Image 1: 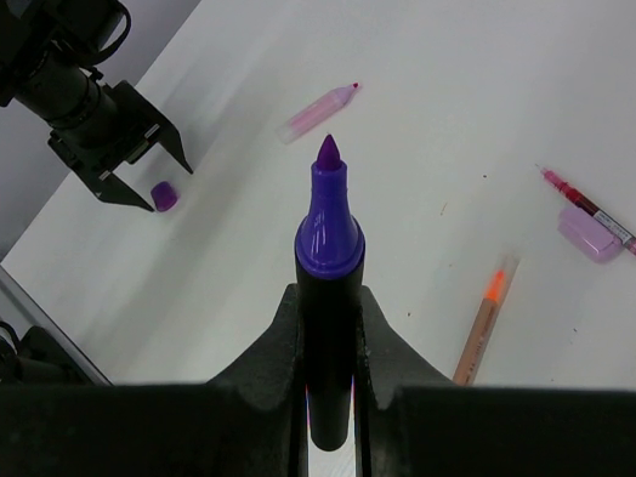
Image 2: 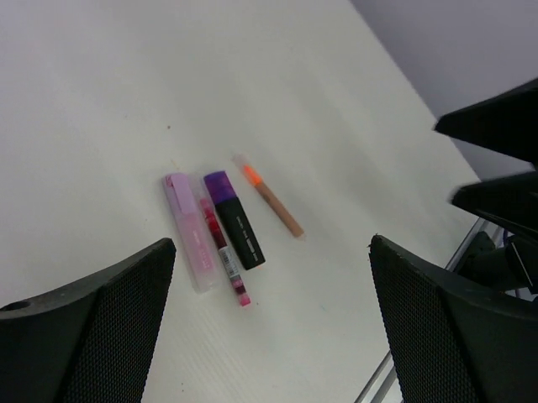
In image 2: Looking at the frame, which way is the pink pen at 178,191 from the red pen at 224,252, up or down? up
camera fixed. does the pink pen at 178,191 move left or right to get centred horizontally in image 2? right
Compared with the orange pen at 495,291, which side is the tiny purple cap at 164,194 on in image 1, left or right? left
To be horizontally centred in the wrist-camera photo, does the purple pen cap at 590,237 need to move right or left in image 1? left
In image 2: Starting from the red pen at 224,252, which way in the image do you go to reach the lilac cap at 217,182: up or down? up
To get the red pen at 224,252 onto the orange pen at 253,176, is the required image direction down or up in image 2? up
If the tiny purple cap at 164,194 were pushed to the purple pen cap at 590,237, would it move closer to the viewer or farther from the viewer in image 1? closer
